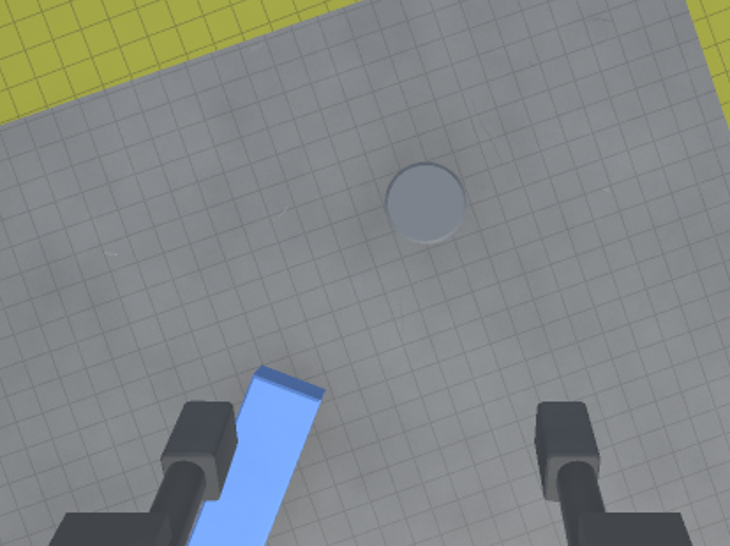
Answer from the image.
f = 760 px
The off-center distance of the block at column 254, row 476 from the gripper centerline is 6cm left.
Seen from the camera, the cylinder at column 425, row 203 lies at a depth of 25cm.
Only counting the approach direction, the block at column 254, row 476 is forward of the fingertip plane by 9cm.
Laterally, the spot at pixel column 163, row 427 lies away from the gripper tips by 10cm left.
Distance from the fingertips to the spot at pixel column 512, row 229: 16cm.
The depth of the spot at pixel column 163, row 427 is 32cm.
